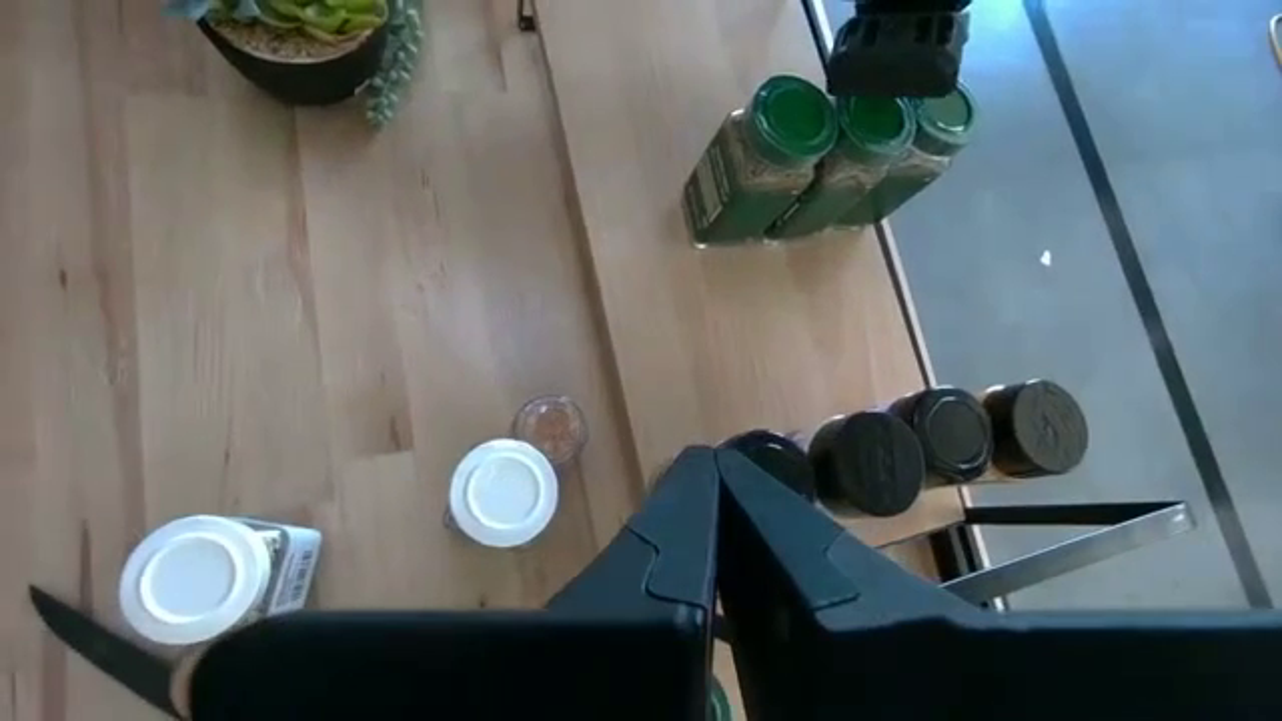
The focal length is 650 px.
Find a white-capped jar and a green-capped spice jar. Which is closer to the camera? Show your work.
White-capped jar: at (221, 569), depth: about 23.6 cm
Green-capped spice jar: at (754, 171), depth: about 31.6 cm
Comparison: 23.6 < 31.6
Closer: white-capped jar
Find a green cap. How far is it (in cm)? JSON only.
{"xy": [790, 111], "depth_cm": 30.5}
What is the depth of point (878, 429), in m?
0.271
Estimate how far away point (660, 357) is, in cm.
37.2
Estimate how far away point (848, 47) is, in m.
0.282
